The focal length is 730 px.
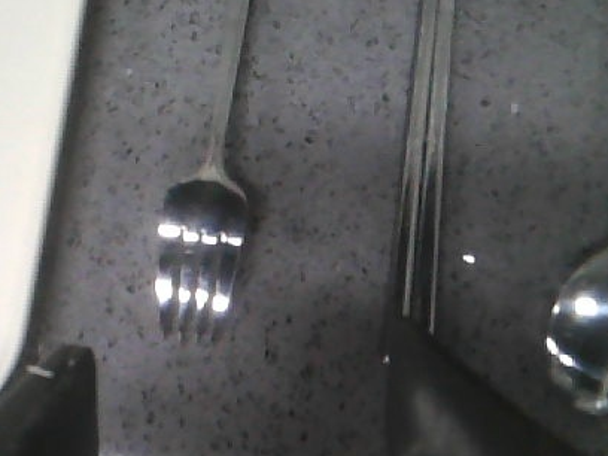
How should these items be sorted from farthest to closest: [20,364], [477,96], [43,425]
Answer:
[477,96], [20,364], [43,425]

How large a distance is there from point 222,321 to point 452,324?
6.7cm

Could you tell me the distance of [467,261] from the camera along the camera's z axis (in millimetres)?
225

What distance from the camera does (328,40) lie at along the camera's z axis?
231 millimetres

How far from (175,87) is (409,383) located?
145mm

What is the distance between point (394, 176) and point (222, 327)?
0.226 feet

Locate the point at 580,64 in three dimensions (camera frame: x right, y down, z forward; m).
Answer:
(0.085, -0.051, 0.236)

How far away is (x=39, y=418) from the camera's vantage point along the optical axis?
0.087m

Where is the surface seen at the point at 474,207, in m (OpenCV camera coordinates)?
(0.051, -0.006, 0.227)

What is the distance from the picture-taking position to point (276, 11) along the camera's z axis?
0.231 meters

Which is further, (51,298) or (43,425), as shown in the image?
(51,298)

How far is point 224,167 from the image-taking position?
8.75 inches

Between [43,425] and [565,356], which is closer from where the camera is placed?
[43,425]

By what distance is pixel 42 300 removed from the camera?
212mm

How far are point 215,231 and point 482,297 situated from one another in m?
0.081

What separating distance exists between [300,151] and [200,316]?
0.059 m

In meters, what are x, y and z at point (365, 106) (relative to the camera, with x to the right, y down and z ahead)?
(0.019, -0.038, 0.229)

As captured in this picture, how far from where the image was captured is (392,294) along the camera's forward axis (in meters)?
0.220

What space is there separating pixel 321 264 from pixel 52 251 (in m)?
0.080

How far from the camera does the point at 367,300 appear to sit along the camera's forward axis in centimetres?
22.1

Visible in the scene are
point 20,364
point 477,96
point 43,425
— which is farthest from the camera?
point 477,96

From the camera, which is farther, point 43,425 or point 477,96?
point 477,96

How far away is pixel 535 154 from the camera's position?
231 millimetres
